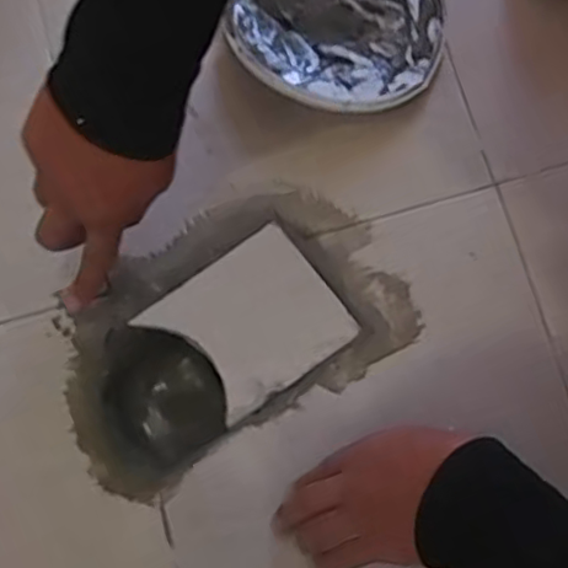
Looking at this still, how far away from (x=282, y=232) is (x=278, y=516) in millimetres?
207

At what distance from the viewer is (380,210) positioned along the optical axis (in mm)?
553

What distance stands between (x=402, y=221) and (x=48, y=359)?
0.919 feet

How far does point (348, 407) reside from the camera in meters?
0.52

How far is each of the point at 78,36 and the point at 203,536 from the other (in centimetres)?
32.3

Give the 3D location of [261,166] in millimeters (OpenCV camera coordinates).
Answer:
(-16, -87, 564)

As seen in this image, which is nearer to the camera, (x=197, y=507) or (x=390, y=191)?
(x=197, y=507)

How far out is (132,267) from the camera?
0.55 metres

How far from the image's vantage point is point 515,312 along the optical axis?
53.2cm

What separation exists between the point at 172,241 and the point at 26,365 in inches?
5.54

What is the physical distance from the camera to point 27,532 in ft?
1.70

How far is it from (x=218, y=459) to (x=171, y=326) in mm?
103

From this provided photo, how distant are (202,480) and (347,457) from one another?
11.8 cm

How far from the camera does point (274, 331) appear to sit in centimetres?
53.5

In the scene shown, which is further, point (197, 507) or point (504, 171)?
point (504, 171)

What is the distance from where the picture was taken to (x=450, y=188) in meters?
0.55

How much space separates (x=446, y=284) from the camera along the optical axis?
535 mm

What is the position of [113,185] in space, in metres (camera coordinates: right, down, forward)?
(-0.098, -0.056, 0.438)

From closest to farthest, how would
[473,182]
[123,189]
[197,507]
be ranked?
1. [123,189]
2. [197,507]
3. [473,182]

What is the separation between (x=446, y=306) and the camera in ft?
1.74

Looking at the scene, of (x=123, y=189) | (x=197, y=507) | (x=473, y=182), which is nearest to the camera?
(x=123, y=189)

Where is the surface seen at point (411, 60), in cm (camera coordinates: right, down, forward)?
(9.9, -17.0, 57.7)

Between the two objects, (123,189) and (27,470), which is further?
(27,470)
